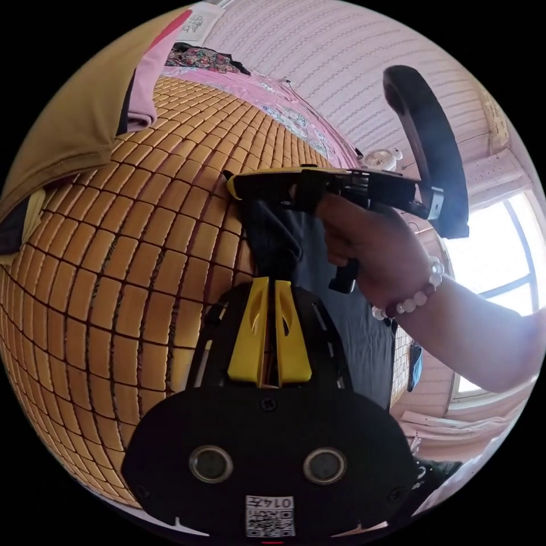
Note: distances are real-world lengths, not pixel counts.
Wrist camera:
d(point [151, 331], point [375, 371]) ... 0.404 m
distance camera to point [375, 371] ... 0.280 m
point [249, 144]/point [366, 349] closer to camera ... Point [249, 144]
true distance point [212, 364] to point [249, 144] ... 0.289 m
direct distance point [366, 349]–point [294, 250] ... 0.245 m
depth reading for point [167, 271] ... 0.108 m
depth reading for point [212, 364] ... 0.062 m
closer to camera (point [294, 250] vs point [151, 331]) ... Point [151, 331]
